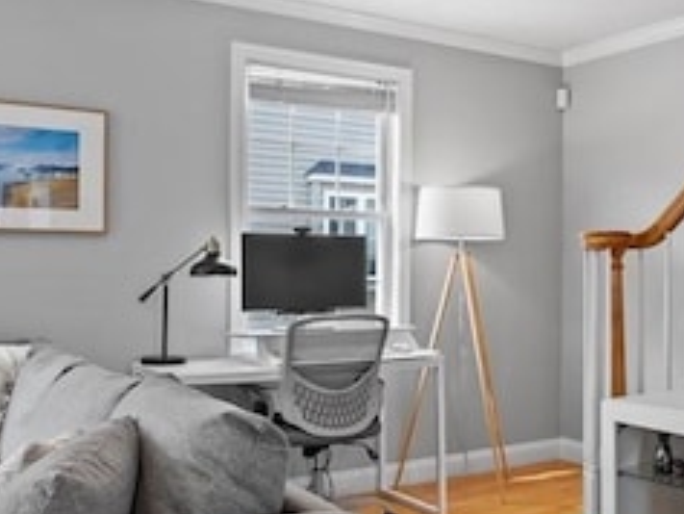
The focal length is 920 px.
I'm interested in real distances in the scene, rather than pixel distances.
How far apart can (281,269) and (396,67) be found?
4.11ft

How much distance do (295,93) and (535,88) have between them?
144 cm

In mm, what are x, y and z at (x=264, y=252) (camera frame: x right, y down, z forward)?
(-322, -14, 4351)

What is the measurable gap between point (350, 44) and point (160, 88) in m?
0.98

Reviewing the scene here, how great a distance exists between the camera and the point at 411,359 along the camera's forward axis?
13.9 feet

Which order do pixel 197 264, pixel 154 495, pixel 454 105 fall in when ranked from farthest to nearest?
pixel 454 105, pixel 197 264, pixel 154 495

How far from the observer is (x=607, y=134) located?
496 cm

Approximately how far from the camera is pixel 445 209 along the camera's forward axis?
4.60 meters

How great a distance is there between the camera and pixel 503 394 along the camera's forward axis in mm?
5076

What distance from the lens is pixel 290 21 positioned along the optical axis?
181 inches

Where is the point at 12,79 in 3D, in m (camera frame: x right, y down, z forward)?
(-1.26, -0.70, 4.06)

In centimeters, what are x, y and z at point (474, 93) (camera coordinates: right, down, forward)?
(74, -89, 504)

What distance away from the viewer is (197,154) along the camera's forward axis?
4.39 m

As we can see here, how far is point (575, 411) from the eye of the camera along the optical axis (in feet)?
17.0

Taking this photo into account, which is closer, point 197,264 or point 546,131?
point 197,264

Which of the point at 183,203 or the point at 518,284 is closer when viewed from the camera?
the point at 183,203

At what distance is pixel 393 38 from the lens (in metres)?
4.83

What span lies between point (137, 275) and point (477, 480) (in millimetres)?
2026

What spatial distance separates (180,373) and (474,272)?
71.9 inches

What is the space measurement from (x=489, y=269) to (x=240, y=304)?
56.4 inches

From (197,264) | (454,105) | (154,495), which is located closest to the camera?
(154,495)

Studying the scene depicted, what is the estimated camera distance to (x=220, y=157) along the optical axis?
4.44 meters

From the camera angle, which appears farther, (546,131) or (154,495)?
(546,131)
